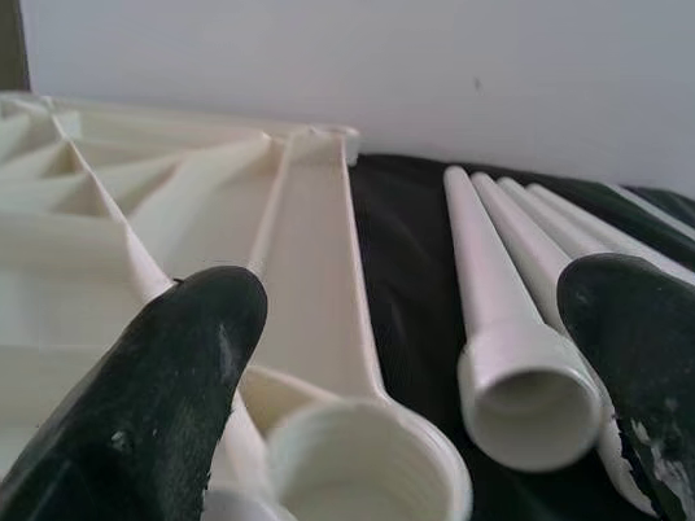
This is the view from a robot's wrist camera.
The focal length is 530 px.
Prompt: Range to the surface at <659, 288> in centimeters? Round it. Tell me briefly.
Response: Depth: 8 centimeters.

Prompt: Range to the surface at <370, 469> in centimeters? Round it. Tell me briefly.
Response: Depth: 17 centimeters.

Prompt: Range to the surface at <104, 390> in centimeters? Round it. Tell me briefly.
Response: Depth: 6 centimeters.

